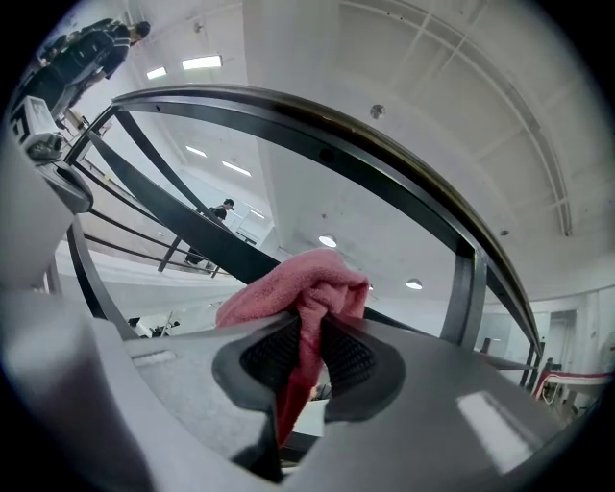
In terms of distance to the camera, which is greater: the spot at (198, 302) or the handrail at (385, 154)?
the spot at (198, 302)
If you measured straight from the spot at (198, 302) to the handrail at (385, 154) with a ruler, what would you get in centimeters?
245 centimeters
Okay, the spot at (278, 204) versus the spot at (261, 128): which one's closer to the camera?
the spot at (261, 128)
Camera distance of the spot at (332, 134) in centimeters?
16 centimeters
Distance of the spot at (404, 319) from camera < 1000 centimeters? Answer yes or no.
yes
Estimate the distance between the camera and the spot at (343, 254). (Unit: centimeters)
512 centimeters
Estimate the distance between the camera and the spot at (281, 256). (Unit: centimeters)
699 centimeters
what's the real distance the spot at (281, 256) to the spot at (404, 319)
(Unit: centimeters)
600 centimeters
